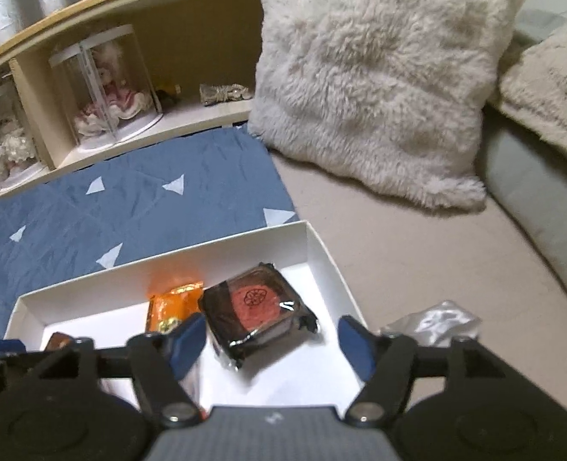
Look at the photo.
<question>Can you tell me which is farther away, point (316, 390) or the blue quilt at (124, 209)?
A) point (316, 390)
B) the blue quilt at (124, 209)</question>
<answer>B)</answer>
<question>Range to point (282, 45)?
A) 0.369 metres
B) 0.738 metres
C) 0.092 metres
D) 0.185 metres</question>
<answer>A)</answer>
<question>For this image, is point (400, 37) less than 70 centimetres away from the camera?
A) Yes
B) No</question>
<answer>A)</answer>
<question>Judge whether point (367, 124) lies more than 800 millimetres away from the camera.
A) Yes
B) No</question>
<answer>B)</answer>
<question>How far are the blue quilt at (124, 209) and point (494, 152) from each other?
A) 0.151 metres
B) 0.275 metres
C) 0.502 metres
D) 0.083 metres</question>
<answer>C)</answer>
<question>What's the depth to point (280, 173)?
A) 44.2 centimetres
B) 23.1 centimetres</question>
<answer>A)</answer>
